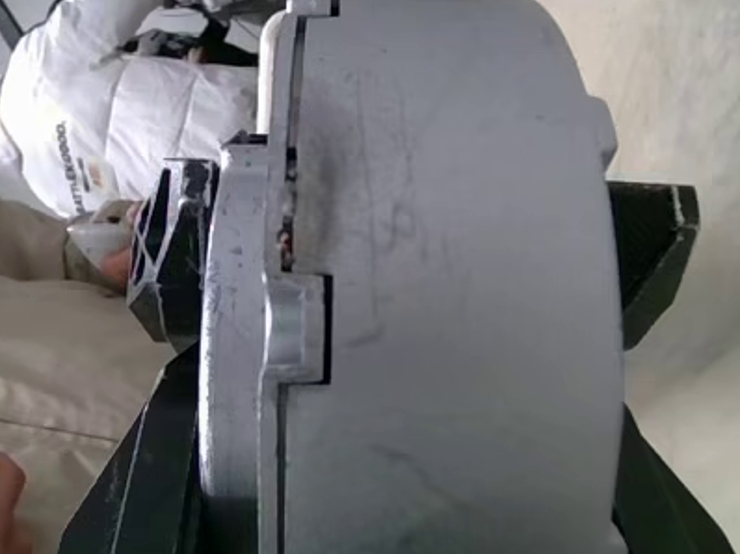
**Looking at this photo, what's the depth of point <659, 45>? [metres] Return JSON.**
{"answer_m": 0.277}

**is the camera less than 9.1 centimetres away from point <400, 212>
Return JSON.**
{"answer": true}

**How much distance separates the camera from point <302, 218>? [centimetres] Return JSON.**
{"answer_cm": 6.3}

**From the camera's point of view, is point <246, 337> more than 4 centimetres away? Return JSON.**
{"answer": true}

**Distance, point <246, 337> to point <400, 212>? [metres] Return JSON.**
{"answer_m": 0.017}

